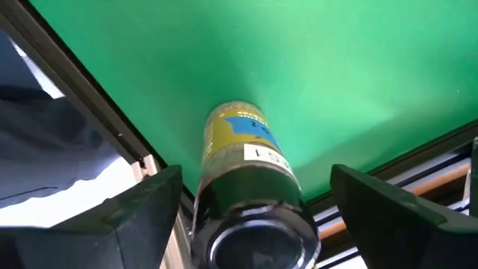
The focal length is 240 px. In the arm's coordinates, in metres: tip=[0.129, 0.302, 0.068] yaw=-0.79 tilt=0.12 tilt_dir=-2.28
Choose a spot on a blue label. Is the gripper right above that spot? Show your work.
Blue label: pixel (246, 125)
Spot straight below the gripper: (261, 176)
Offset right in the picture ≈ -0.006 m
Offset up in the picture ≈ 0.016 m
Picture right, in the arm's axes = (cos(yaw), sin(yaw)) = (cos(-0.79), sin(-0.79)) = (0.704, -0.710)
Picture up, in the arm's axes = (-sin(yaw), cos(yaw)) = (0.710, 0.704)
Move = offset right × picture right + offset up × picture up = -0.006 × (0.704, -0.710) + 0.016 × (0.710, 0.704) = (0.007, 0.016) m
Target = tip + move = (0.129, 0.302) + (0.007, 0.016) = (0.136, 0.318) m
Length of the move = √(0.007² + 0.016²) = 0.017 m
Lined up (within 0.02 m)? 0.017 < 0.02, so yes
